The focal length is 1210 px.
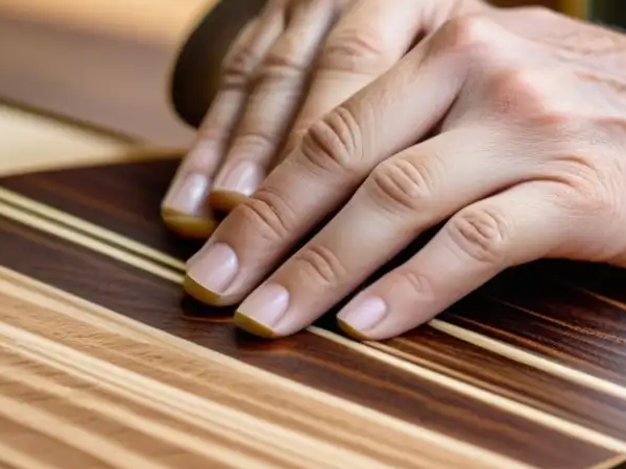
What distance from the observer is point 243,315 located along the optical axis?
0.65 meters

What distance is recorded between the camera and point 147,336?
0.64 meters

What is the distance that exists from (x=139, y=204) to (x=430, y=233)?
211 millimetres

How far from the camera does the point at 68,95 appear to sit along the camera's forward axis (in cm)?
275

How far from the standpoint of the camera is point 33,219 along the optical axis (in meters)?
0.78

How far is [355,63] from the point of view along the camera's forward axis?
0.77m

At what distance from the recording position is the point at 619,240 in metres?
0.70

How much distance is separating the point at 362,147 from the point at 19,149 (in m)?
0.38

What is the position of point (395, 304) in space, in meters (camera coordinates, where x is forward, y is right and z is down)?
(0.65, 0.04, 0.04)

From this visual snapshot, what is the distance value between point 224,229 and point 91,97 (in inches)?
83.4

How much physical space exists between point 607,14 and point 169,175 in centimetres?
49

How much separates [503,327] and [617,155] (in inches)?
5.1

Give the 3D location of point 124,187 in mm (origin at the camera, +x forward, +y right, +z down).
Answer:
(850, -132, -33)

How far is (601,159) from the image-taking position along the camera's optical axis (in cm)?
69

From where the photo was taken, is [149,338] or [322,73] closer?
[149,338]

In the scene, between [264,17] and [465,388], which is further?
[264,17]

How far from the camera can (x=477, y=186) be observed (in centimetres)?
68

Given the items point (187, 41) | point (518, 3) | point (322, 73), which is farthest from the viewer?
point (518, 3)

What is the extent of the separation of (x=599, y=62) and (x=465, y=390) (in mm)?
276

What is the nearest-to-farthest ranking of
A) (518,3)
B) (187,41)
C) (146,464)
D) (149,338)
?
1. (146,464)
2. (149,338)
3. (187,41)
4. (518,3)

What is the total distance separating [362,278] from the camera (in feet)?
2.21

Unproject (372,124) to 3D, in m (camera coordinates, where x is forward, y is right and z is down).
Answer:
(0.70, 0.03, -0.06)

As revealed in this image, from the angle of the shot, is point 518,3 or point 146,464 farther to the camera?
point 518,3
